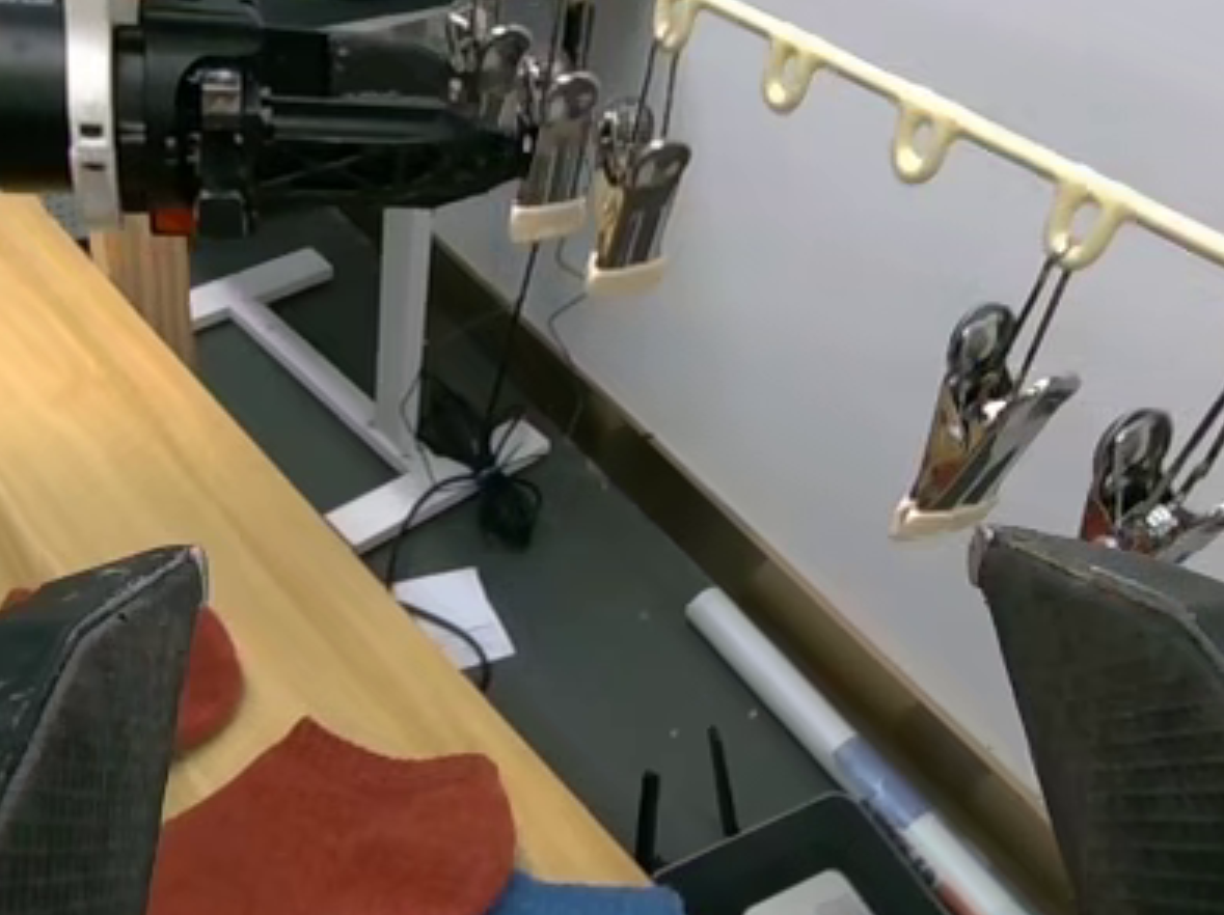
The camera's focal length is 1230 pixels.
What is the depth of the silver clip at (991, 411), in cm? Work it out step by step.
Actual size ≈ 2.1 cm
Edges: (943, 376), (1031, 440)
Size in pixels = √((1031 - 943)² + (440 - 376)²) = 109 px
Distance = focal length · actual size / size in pixels = 1230 · 2.1 / 109 = 23.7 cm
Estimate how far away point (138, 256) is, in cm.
59.6
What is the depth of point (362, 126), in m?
0.293
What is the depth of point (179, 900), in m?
0.350
